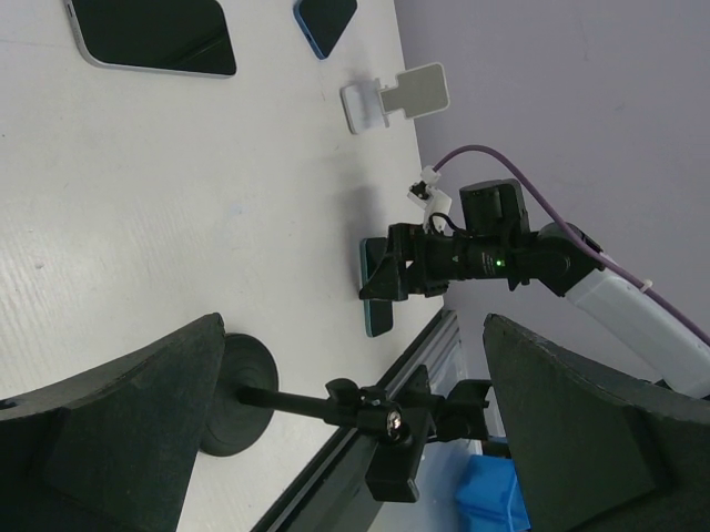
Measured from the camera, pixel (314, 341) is 52.7 cm away.
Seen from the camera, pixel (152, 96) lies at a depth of 35.2 cm.
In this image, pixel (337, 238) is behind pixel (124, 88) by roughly 24.5 cm.
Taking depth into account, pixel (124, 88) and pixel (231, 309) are 20.6 cm apart.
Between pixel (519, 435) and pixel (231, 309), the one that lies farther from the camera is pixel (231, 309).
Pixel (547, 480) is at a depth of 9.9 cm.
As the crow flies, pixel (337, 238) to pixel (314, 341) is 14.0 cm.
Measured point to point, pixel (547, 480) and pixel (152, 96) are 38.1 cm apart.
